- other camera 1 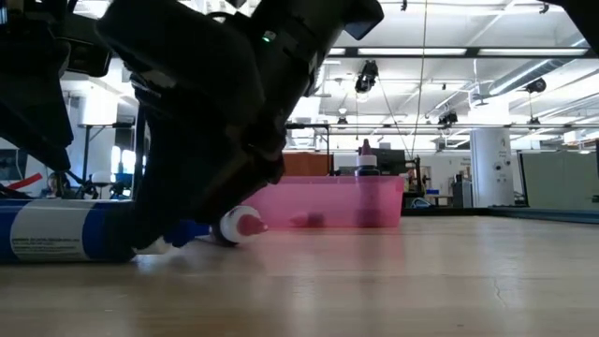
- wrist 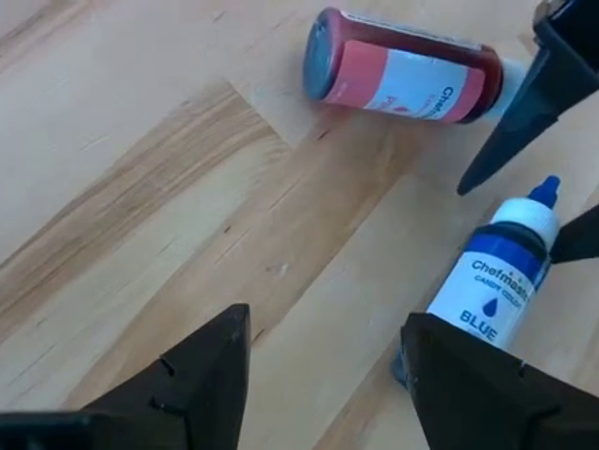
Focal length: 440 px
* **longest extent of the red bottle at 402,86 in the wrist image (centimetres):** 8.5
